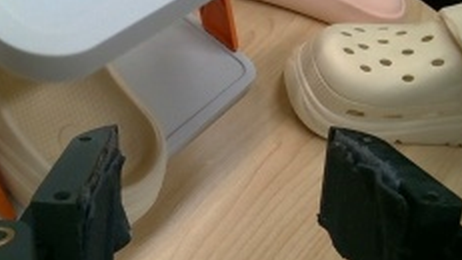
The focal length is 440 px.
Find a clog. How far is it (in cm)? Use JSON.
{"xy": [411, 83], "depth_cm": 33.5}
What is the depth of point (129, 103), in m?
0.263
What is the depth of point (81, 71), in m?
0.136
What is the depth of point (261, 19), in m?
0.440
